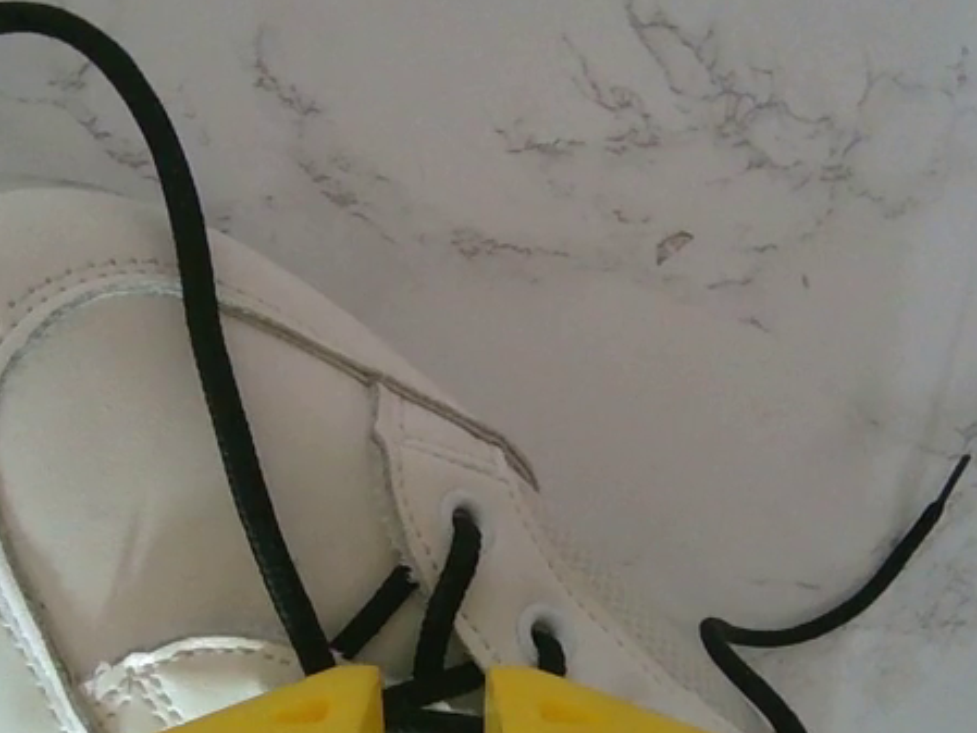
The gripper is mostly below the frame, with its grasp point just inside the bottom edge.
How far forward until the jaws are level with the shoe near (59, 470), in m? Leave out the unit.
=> 0.018
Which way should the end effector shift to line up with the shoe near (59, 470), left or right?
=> left
